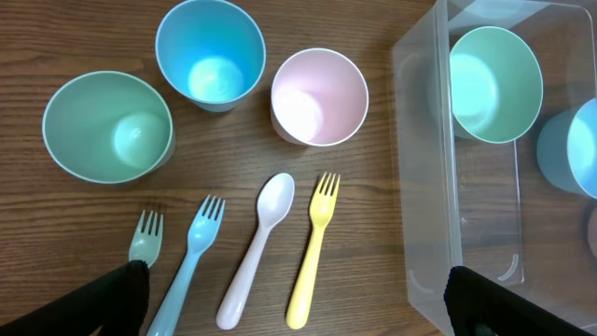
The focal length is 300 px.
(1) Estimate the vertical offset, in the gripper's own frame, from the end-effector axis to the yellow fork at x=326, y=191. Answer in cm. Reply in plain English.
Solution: The up/down offset of the yellow fork at x=326, y=191 from the tool axis, in the gripper frame, is 9.0 centimetres down.
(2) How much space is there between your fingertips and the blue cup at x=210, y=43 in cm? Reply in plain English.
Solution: The fingertips are 24.0 centimetres from the blue cup at x=210, y=43.
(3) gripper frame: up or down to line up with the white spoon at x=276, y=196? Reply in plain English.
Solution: In the tool frame, pointing straight at the white spoon at x=276, y=196 requires the gripper to move down.
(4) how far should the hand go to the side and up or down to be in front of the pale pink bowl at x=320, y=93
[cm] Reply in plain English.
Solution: I'd say 2.0 centimetres to the right and 0.8 centimetres up.
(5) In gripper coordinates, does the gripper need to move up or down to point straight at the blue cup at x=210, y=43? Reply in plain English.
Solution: In the gripper's own frame, pointing straight at the blue cup at x=210, y=43 requires the gripper to move up.
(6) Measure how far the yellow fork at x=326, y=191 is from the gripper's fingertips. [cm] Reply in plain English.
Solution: Something like 22.7 centimetres.
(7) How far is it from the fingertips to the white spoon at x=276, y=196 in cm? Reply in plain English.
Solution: Estimated at 20.3 centimetres.
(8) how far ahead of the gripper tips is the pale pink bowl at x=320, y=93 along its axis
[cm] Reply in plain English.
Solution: It's 22.8 centimetres.
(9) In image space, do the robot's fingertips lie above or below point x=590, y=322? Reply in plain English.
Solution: The robot's fingertips appear above point x=590, y=322 in the image.
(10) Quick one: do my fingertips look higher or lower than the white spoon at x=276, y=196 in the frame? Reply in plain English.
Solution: In the frame, the fingertips appear lower than the white spoon at x=276, y=196.
